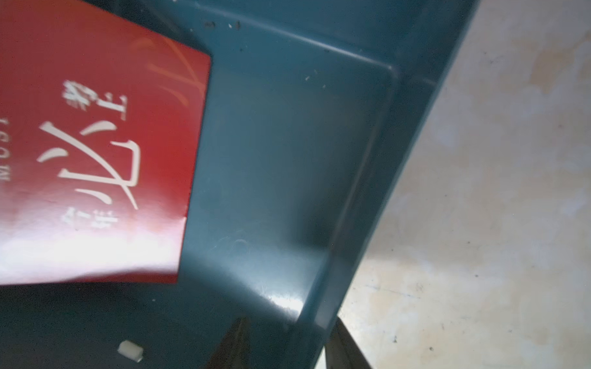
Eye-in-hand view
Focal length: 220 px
Out of the spot at pixel [391, 326] and the spot at pixel [78, 158], which one is the farther away? The spot at pixel [391, 326].
Please tell me the depth of the spot at pixel [125, 279] as seen from the camera. Use centimeters. Round it. About 13 centimetres.
How far is the spot at pixel [50, 297] from where the picture was taken (centimeters)? Round it. About 12 centimetres.
